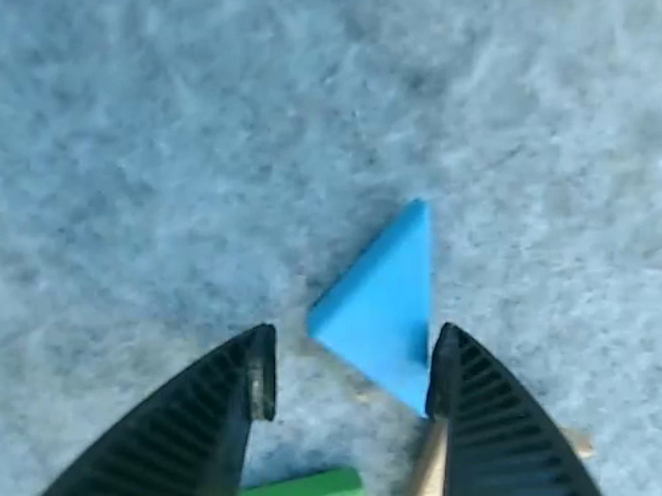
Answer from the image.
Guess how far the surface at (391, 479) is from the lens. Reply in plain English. About 0.141 m.
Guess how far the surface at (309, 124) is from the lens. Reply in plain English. About 0.113 m.
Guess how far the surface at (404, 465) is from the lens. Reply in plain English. About 0.141 m.
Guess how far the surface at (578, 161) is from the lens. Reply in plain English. About 0.128 m.
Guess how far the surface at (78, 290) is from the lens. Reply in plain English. About 0.112 m.
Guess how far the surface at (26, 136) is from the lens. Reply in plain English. About 0.103 m.
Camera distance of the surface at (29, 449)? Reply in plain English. Somewhere near 0.119 m.
